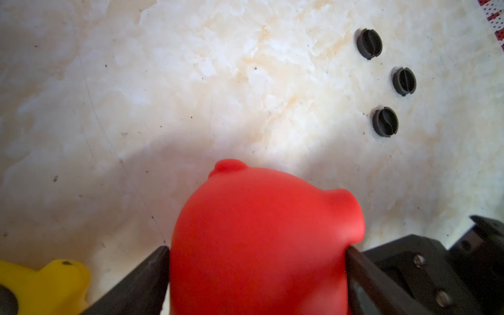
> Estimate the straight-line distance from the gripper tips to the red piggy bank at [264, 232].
3.0 cm
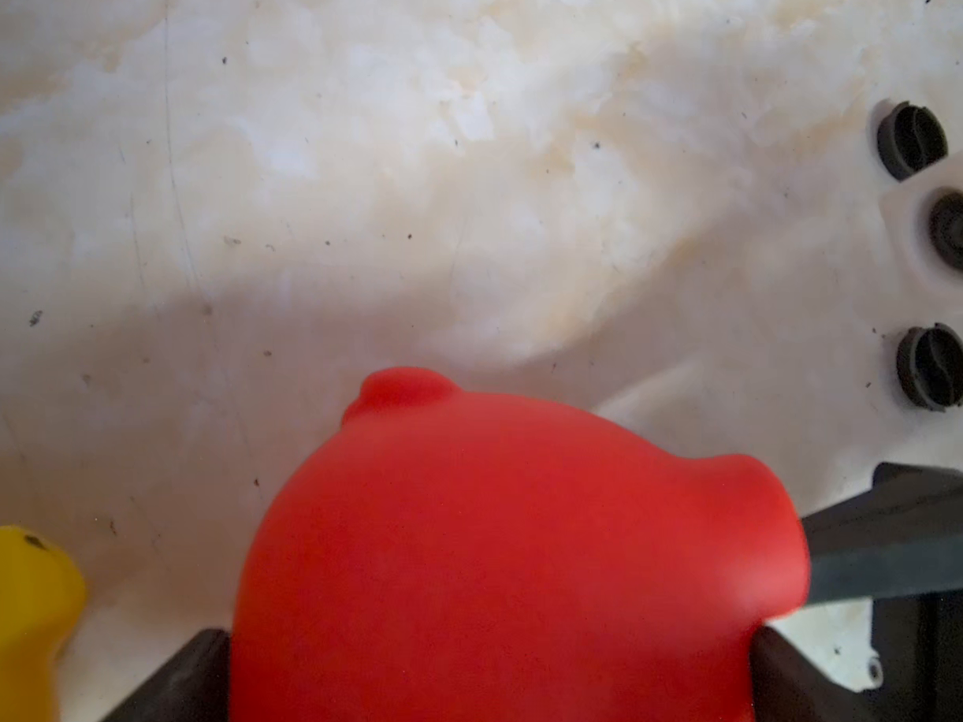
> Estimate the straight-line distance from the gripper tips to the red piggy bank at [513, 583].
3.0 cm
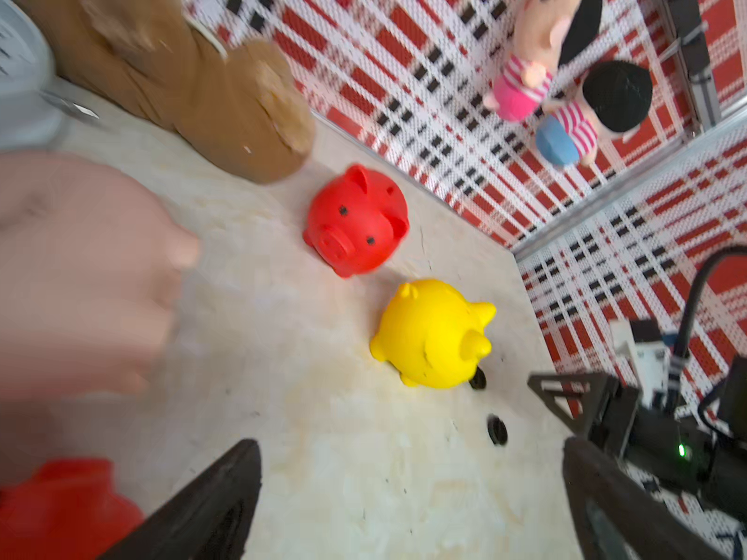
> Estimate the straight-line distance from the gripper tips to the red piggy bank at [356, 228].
23.4 cm
